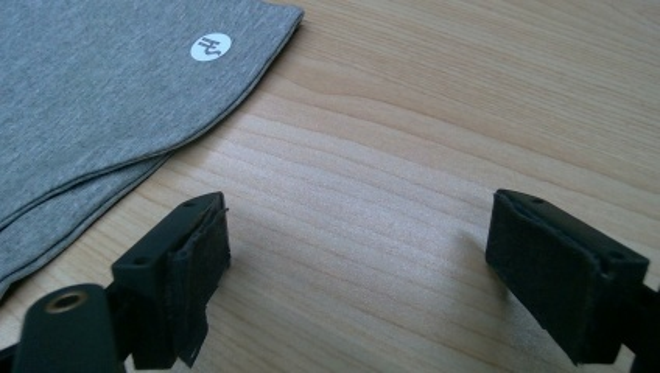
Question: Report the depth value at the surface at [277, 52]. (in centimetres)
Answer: Around 14.5 cm.

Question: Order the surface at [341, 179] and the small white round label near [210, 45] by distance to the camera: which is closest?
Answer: The surface at [341, 179].

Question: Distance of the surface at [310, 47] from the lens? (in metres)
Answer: Around 0.149 m.

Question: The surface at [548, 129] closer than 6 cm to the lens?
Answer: No.

